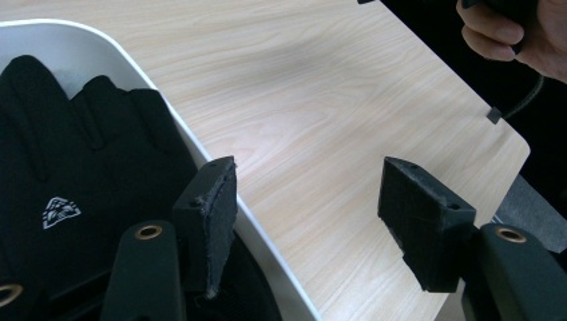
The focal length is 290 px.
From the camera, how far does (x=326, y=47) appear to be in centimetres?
43.4

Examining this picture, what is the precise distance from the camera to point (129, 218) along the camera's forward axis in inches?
5.34

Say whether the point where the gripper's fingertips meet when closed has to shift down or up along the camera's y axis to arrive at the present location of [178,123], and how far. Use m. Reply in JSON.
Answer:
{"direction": "up", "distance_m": 0.030}

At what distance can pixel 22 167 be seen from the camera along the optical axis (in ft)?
0.44

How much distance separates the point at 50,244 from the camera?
0.13 meters

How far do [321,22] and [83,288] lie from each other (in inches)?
18.22

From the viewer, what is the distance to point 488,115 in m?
0.50

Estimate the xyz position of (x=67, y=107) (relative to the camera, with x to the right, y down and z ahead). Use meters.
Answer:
(-0.115, -0.028, 0.154)

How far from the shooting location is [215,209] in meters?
0.08

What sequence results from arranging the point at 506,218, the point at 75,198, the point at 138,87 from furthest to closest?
1. the point at 506,218
2. the point at 138,87
3. the point at 75,198

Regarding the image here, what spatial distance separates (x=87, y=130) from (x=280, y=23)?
344mm

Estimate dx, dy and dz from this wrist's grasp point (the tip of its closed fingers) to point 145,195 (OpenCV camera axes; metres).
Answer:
(-0.078, 0.010, 0.030)

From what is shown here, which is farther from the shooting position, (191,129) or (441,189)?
(191,129)

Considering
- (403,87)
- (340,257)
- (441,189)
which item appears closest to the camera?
(441,189)

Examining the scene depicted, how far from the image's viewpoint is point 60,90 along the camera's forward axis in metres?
0.16

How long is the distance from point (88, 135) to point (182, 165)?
0.162 ft

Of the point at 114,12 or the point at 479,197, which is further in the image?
the point at 479,197

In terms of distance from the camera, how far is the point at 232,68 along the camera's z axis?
1.134ft

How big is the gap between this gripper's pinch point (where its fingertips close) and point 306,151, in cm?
21.0

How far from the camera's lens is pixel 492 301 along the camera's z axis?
60 millimetres

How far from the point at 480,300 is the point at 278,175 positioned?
237 mm

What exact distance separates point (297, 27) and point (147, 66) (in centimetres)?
23.1

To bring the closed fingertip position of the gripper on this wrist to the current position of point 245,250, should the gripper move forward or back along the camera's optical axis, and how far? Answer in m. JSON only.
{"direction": "forward", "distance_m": 0.033}

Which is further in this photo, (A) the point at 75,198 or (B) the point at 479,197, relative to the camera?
(B) the point at 479,197

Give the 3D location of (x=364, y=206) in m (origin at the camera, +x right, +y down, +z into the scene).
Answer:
(0.087, 0.050, 0.313)

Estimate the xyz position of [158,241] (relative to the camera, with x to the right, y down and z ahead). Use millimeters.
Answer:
(-27, 18, 63)

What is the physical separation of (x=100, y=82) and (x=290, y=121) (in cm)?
20.6
